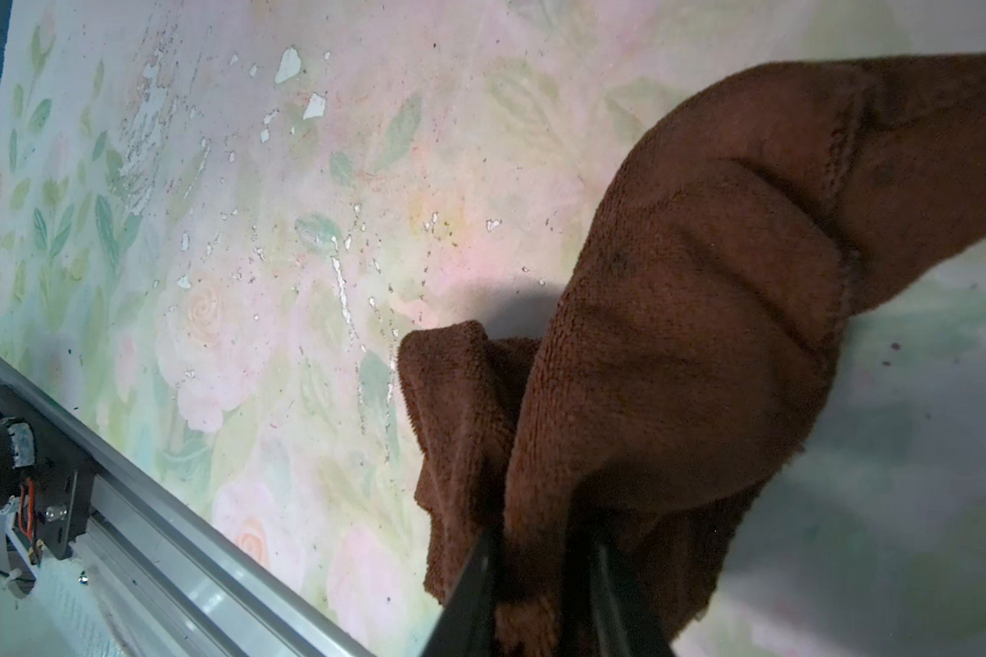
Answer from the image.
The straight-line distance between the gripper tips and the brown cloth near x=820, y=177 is 4.2 inches.
